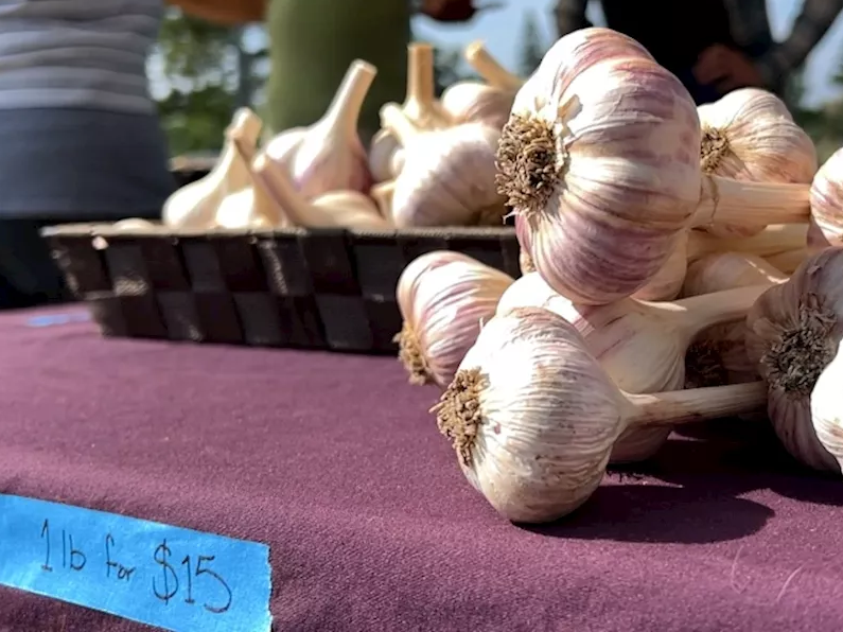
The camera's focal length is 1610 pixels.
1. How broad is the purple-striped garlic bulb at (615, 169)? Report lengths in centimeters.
5.3
